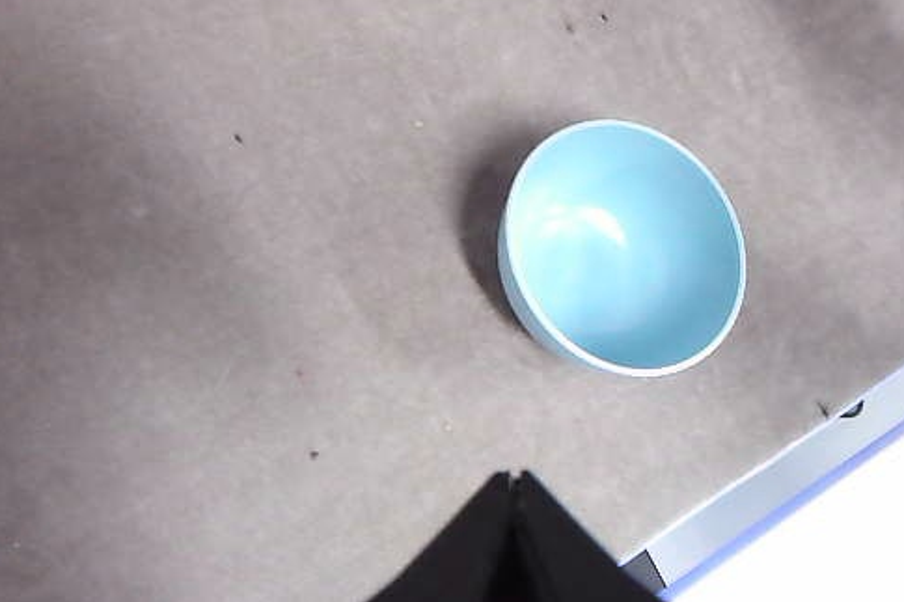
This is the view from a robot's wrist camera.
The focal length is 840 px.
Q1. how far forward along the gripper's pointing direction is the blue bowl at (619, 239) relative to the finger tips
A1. 31.3cm.

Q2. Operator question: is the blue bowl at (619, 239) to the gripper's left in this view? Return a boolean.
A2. False

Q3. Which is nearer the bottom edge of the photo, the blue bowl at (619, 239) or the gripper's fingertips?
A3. The gripper's fingertips.

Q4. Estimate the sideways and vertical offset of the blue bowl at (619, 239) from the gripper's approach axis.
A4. Right 5.4cm, then down 3.6cm.

